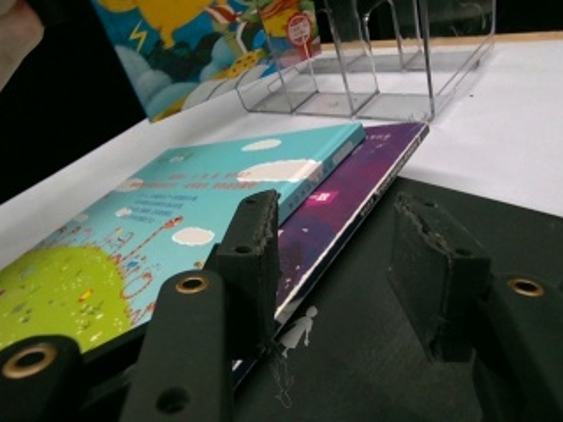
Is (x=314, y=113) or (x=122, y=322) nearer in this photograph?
(x=122, y=322)

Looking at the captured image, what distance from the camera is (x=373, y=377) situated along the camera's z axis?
0.426 feet

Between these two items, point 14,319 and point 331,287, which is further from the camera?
point 14,319

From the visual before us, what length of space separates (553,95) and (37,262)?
41.9cm

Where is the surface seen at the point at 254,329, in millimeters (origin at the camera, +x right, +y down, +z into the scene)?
(-5, 24, 78)

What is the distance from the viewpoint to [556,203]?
0.668 feet

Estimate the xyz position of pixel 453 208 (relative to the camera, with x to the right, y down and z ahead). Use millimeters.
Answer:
(81, -1, 176)

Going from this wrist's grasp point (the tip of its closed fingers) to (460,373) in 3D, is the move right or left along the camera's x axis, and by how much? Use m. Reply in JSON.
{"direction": "right", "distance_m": 0.042}

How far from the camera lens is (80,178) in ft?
1.568

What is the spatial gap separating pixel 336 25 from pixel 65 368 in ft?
1.065

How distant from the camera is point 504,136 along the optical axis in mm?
265

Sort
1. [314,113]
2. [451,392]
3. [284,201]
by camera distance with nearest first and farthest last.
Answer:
[451,392] → [284,201] → [314,113]

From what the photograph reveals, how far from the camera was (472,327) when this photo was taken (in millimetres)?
73

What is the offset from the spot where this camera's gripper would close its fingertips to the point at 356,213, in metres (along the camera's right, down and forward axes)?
(0.019, -0.005, 0.067)

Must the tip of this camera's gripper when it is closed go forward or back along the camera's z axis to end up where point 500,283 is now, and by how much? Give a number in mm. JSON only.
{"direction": "back", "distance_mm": 42}

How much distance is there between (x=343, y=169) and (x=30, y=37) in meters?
0.290

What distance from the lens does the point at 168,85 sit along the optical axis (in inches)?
14.69

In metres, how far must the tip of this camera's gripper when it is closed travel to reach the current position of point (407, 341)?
0.055

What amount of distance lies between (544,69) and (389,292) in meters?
0.289

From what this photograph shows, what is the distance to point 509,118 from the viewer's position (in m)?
0.278

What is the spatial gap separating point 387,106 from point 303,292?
9.79 inches

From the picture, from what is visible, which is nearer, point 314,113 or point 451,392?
point 451,392

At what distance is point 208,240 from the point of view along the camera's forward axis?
0.659 feet

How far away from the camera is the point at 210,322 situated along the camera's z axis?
0.203ft

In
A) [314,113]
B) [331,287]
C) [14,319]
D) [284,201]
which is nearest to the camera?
[331,287]

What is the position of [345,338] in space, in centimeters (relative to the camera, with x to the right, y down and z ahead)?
(2.5, 4.9, 14.5)

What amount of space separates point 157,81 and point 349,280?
0.959ft
